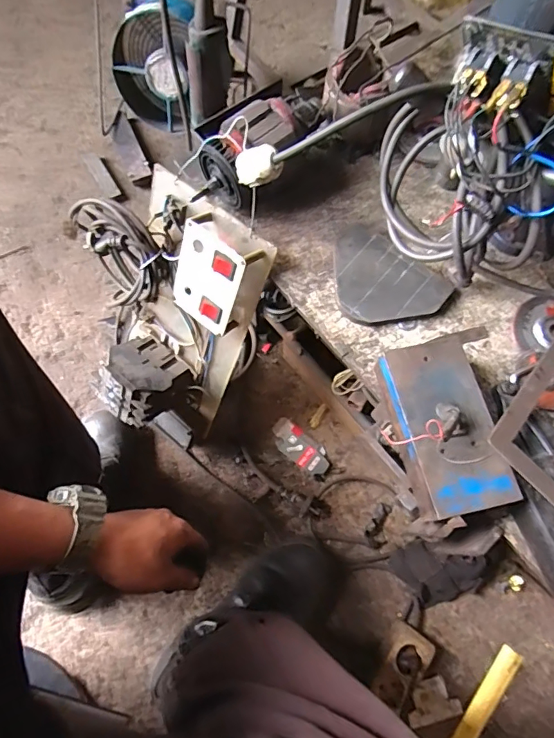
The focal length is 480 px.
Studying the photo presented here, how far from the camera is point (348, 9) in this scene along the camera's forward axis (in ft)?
2.318

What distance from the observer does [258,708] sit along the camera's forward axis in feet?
1.293

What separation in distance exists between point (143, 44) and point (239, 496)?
31.79 inches

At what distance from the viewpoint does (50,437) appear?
1.502 feet

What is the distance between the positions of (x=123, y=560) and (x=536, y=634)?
63.0 centimetres

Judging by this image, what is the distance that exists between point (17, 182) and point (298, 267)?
2.307 ft

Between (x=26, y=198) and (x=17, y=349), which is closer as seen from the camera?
(x=17, y=349)

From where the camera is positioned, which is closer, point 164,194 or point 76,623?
point 164,194

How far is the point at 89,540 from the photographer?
40.9 cm

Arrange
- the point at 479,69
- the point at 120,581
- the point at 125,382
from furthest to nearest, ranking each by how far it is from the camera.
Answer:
the point at 125,382 → the point at 120,581 → the point at 479,69

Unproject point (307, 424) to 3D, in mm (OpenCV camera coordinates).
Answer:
(52, 92, 804)

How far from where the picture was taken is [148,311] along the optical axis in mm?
701

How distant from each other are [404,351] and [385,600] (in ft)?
1.429

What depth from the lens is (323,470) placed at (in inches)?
30.26

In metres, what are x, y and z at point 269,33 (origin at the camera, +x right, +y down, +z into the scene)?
(-0.016, -0.776, 1.090)

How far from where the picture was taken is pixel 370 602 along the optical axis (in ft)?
2.359

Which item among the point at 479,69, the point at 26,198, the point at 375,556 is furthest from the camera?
the point at 26,198

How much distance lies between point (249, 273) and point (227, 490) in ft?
1.224

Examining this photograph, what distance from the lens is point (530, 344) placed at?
52.4 cm

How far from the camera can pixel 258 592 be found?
0.653 meters

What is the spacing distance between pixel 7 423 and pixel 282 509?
1.508 ft

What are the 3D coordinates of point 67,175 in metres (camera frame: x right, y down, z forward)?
(-0.415, -0.385, 0.945)

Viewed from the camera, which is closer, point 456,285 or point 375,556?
point 456,285
